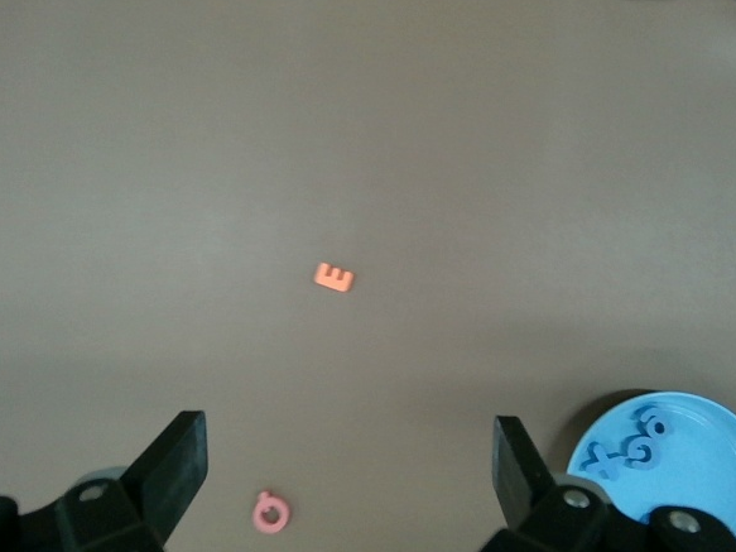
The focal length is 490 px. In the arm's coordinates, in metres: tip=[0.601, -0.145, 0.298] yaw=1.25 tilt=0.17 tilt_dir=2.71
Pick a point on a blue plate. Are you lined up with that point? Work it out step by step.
Blue plate: pixel (664, 447)
Spot straight below the gripper: (366, 345)
Error right in the image ≈ 0.283 m
Error up in the image ≈ -0.103 m
Image right, in the arm's axes = (cos(yaw), sin(yaw)) = (cos(1.25), sin(1.25)) = (0.315, 0.949)
Image up, in the arm's axes = (-sin(yaw), cos(yaw)) = (-0.949, 0.315)
Move = error right * image right + error up * image up = 0.283 * (0.315, 0.949) + (-0.103) * (-0.949, 0.315) = (0.187, 0.236) m
Target = tip + move = (0.601, -0.145) + (0.187, 0.236) = (0.788, 0.091) m
Distance to move = sqrt(0.187^2 + 0.236^2) = 0.301 m
Lined up (within 0.02 m)? 0.301 >= 0.02, so no
